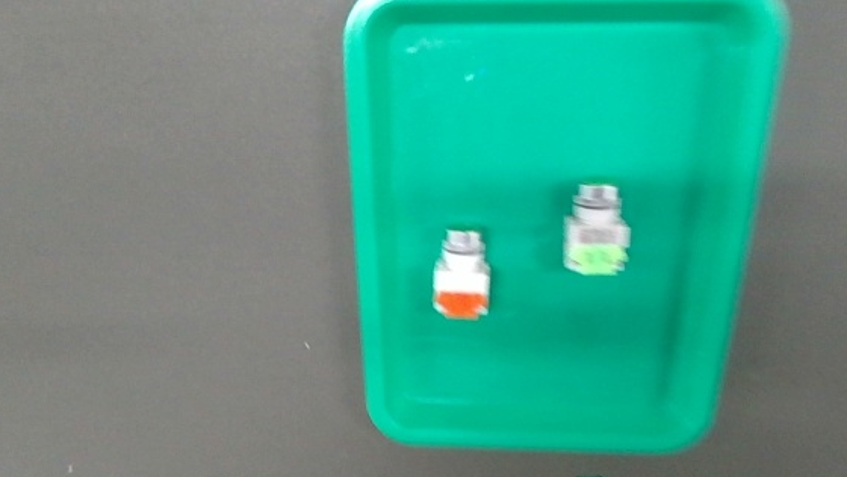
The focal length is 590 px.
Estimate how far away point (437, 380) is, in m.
0.47
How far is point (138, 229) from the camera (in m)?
0.44
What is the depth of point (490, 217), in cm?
41.9
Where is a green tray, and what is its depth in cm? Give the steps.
Location: (501, 93)
Edge pixels: (354, 213), (752, 213)
Apparent span = 752 - 354 = 398 px
Physical span ≈ 26.1 cm
Depth = focal length * physical span / apparent span = 590 * 26.1 / 398 = 38.7 cm
